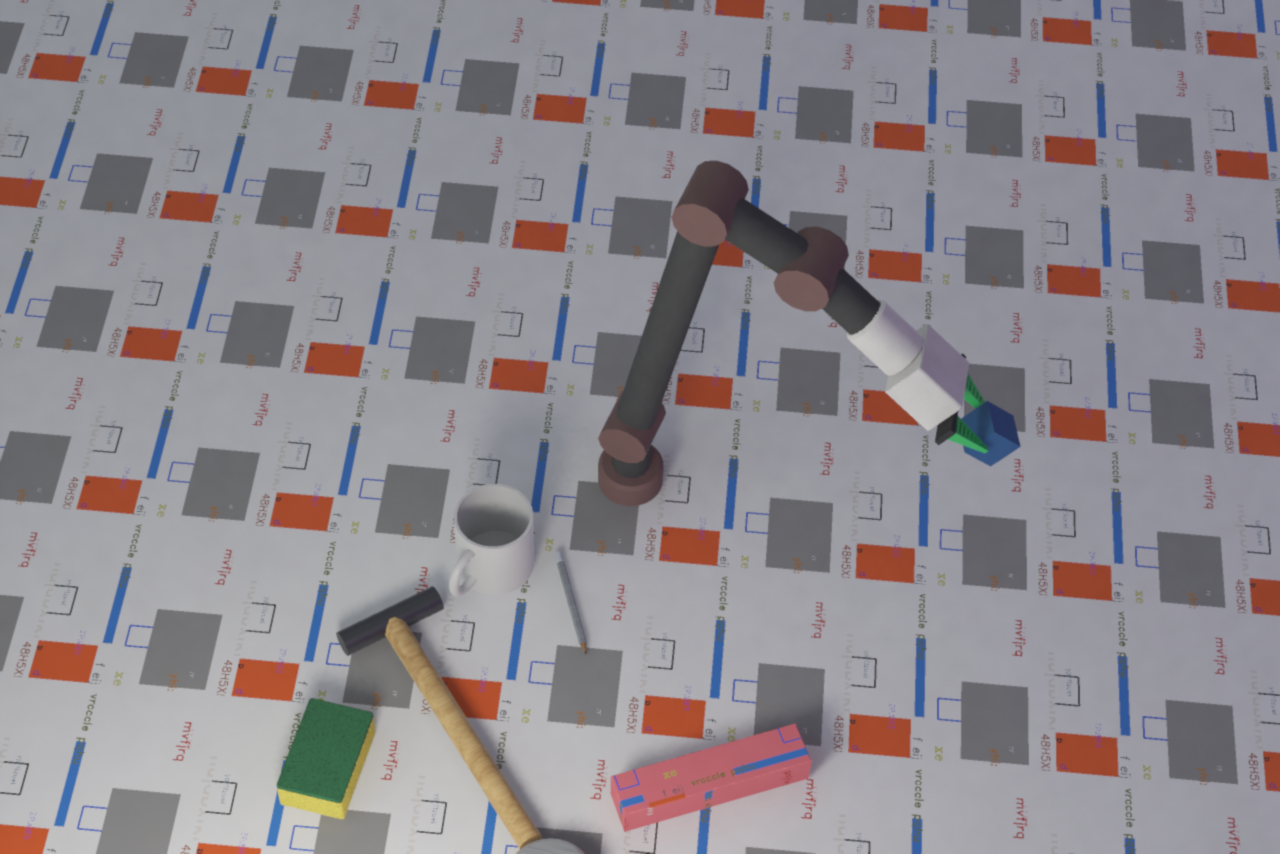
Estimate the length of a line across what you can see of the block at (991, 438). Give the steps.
Actual size ≈ 5.4 cm
Edges: (973, 410), (1004, 457)
Size in the image = √((1004 - 973)² + (457 - 410)²) = 56 px
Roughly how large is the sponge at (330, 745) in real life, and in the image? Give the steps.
Actual size ≈ 10.8 cm
Edges: (307, 810), (345, 706)
Size in the image = √((345 - 307)² + (810 - 706)²) = 111 px
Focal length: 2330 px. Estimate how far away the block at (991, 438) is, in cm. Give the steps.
Depth = focal length × actual size / size in the image = 2330 × 5.4 / 56 = 224.7 cm
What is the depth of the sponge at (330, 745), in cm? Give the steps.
Depth = focal length × actual size / size in the image = 2330 × 10.8 / 111 = 226.7 cm
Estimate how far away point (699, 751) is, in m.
2.271
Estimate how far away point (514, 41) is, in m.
2.902
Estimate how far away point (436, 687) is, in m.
2.320
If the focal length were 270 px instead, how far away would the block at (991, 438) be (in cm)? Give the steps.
Depth = focal length × actual size / size in the image = 270 × 5.4 / 56 = 26.0 cm
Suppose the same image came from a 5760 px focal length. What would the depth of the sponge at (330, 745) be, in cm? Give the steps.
Depth = focal length × actual size / size in the image = 5760 × 10.8 / 111 = 560.4 cm
